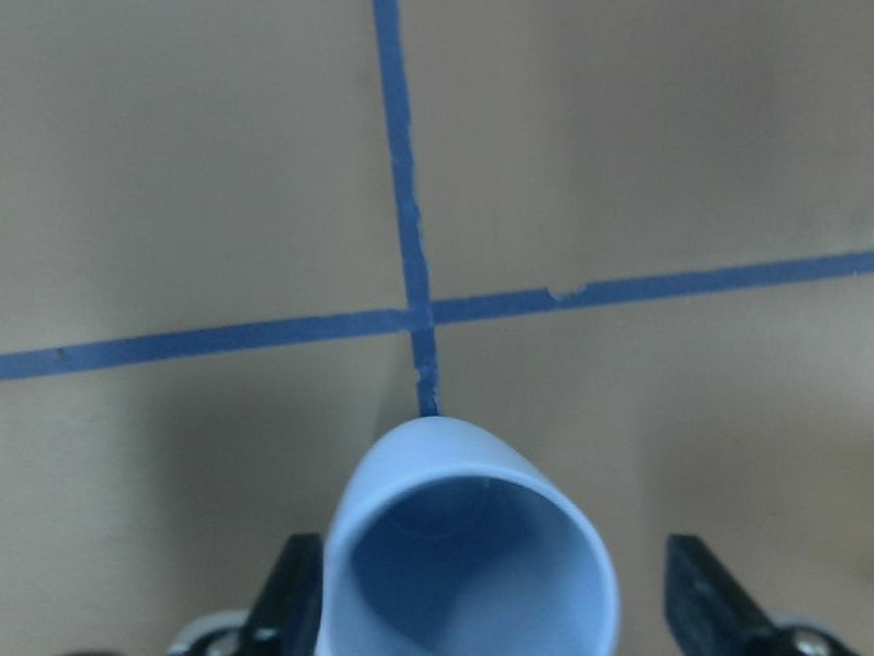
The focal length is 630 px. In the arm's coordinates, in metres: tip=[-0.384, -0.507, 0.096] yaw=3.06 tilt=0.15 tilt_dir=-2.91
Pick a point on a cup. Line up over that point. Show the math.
Cup: at (459, 554)
Spot straight below the gripper: (436, 451)
Offset right in the picture ≈ 0.007 m
Offset up in the picture ≈ -0.040 m
Picture right, in the arm's axes = (cos(yaw), sin(yaw)) = (cos(3.06), sin(3.06)) = (-0.997, 0.082)
Picture up, in the arm's axes = (-sin(yaw), cos(yaw)) = (-0.082, -0.997)
Move = offset right * picture right + offset up * picture up = 0.007 * (-0.997, 0.082) + (-0.040) * (-0.082, -0.997) = (-0.004, 0.040) m
Target = tip + move = (-0.384, -0.507) + (-0.004, 0.040) = (-0.388, -0.467) m
Distance to move = sqrt((-0.004)^2 + 0.040^2) = 0.040 m
Lined up already (within 0.02 m)? 0.040 >= 0.02, so no
